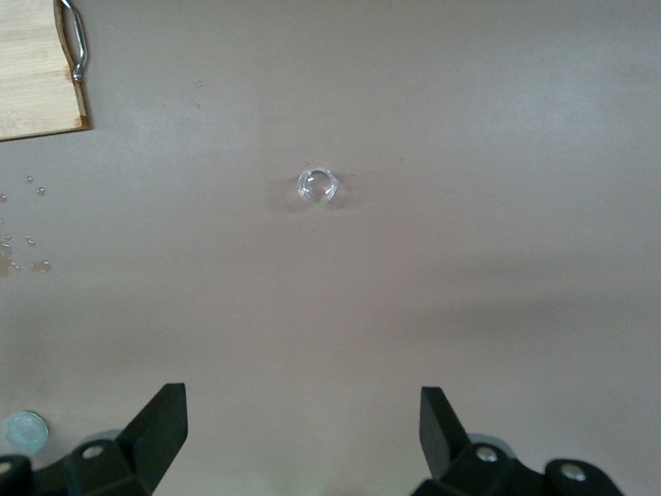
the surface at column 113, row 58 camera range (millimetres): 534
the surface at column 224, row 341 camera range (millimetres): 609
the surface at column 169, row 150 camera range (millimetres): 557
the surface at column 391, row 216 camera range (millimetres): 572
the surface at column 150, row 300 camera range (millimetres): 598
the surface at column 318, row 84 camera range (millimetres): 539
